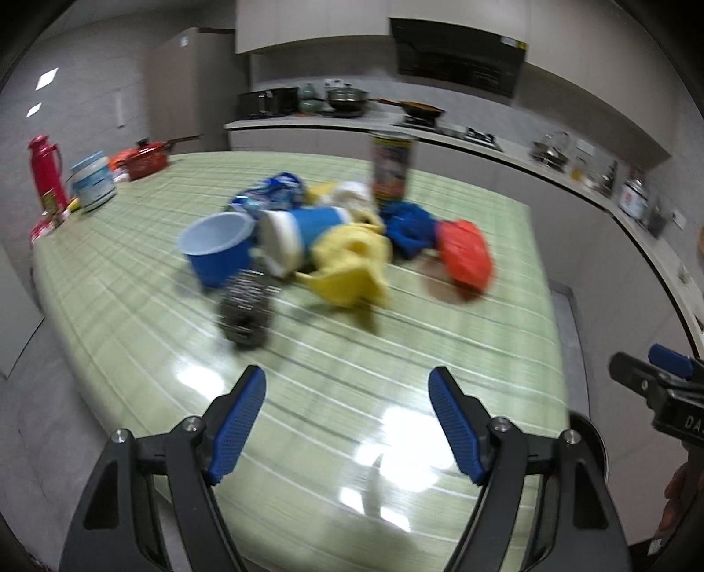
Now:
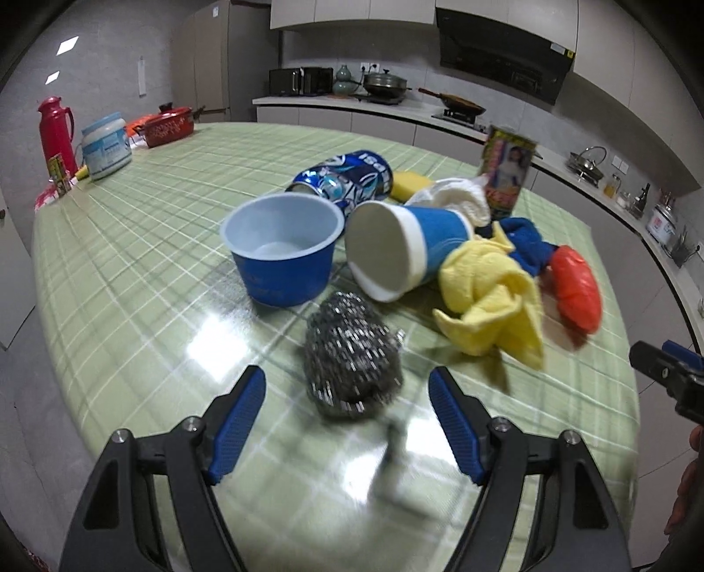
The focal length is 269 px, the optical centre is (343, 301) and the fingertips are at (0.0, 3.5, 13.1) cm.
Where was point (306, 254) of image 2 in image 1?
[225, 248]
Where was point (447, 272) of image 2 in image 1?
[313, 248]
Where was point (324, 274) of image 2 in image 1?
[241, 263]
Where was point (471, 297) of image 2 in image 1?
[327, 262]
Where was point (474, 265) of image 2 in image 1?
[331, 240]
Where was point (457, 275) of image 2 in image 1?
[319, 249]
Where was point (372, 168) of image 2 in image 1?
[286, 186]
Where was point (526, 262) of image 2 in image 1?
[407, 236]
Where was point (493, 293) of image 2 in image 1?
[339, 256]
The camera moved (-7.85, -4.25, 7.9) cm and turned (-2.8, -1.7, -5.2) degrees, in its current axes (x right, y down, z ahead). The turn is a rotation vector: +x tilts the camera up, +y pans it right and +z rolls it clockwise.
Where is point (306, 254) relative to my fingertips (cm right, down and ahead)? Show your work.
Same point in image 1: (225, 248)
Lens distortion: too large to triangulate
Depth ~ 15.1 cm
Right of the camera = (x - centre x) * depth / focal length = (306 - 343) * 15.1 / 269 = -2.1 cm
Down from the camera = (y - centre y) * depth / focal length = (254 - 301) * 15.1 / 269 = -2.6 cm
From the fingertips = (right, down, depth) - fingertips = (-2.1, -2.6, 15.1) - (0.0, 3.5, 13.1) = (-2.1, -6.1, 2.0) cm
Is that point where the fingertips would close? no
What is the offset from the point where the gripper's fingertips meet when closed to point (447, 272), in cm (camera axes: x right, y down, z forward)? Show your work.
Same point in image 1: (313, 248)
Lens distortion: small
Without the rotation = (313, 248) rotated by (2.8, 1.7, 5.2) degrees = (326, 232)
Parallax in x = 326 - 447 = -121 px
Pixels from centre = 326 - 343 = -17 px
Depth = (focal length * move right - pixels from centre * move ahead) / parallax = (269 * (-7.85) - (-17) * 7.9) / (-121) = (-2111.65 - (-134.3)) / (-121) = -1977.35 / (-121) = 16.3 cm
Right of the camera ~ 6.7 cm
Down from the camera ~ -1.9 cm
From the fingertips = (right, down, depth) - fingertips = (6.7, -1.9, 16.3) - (0.0, 3.5, 13.1) = (6.7, -5.4, 3.2) cm
Is that point where the fingertips would close? no
